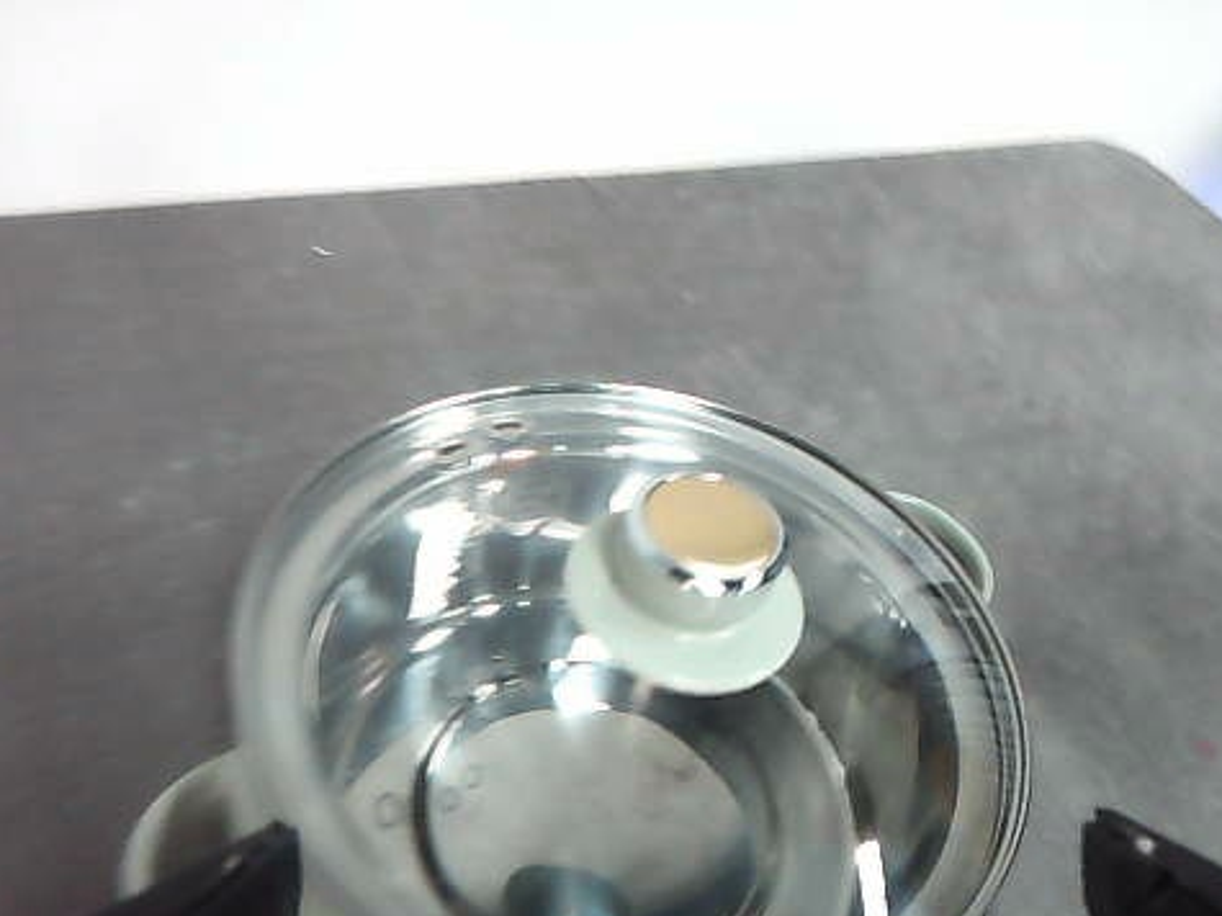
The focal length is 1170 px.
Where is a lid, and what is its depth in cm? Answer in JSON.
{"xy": [631, 719], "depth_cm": 49.2}
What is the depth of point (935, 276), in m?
0.816
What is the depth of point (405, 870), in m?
0.392
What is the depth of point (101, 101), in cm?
60.5
